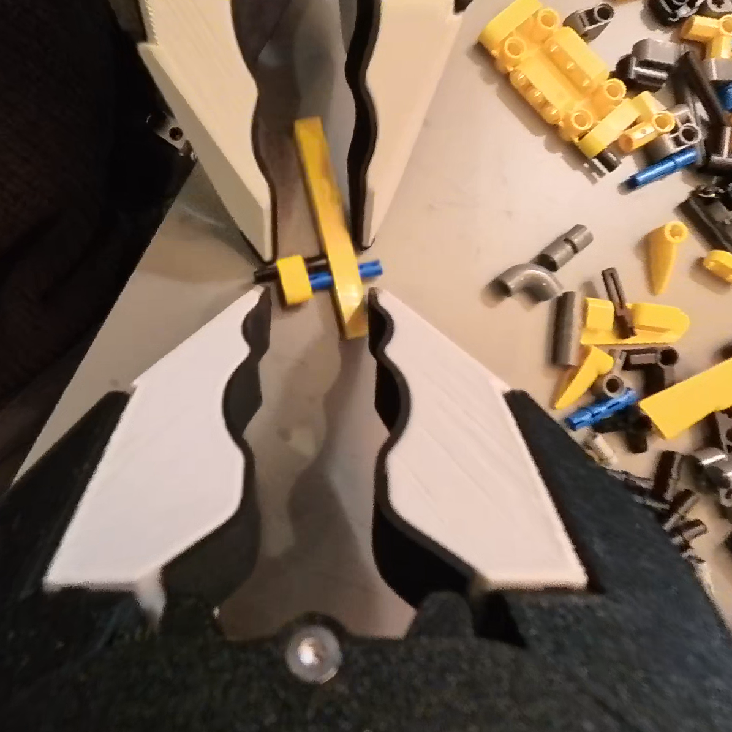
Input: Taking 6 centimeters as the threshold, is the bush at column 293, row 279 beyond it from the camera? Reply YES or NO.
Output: YES
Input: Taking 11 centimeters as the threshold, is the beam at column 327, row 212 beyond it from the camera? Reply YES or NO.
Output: YES
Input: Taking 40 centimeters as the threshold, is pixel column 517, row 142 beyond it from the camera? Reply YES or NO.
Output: NO
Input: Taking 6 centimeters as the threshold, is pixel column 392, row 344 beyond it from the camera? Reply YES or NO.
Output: YES
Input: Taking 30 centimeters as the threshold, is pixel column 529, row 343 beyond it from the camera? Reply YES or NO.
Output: NO
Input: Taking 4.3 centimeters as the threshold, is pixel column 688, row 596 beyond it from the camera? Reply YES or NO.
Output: YES
